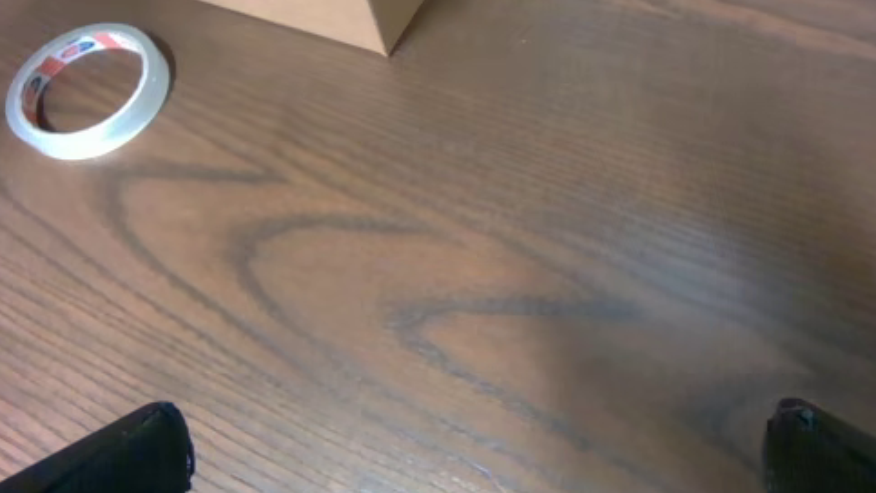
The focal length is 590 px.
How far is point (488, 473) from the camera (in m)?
0.246
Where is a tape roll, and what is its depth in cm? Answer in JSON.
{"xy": [75, 145], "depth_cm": 33.1}
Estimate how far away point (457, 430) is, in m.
0.255
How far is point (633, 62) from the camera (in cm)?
33.0
